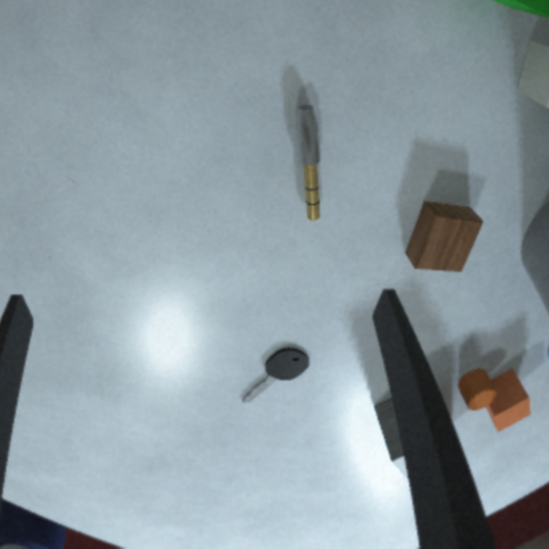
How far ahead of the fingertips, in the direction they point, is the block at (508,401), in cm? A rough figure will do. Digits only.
3
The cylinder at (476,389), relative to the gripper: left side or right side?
right
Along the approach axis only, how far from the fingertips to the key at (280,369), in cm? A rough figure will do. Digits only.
6
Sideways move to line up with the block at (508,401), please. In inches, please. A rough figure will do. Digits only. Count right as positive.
9
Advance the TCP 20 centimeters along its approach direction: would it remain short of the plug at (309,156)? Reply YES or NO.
NO
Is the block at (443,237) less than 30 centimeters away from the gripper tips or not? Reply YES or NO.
YES
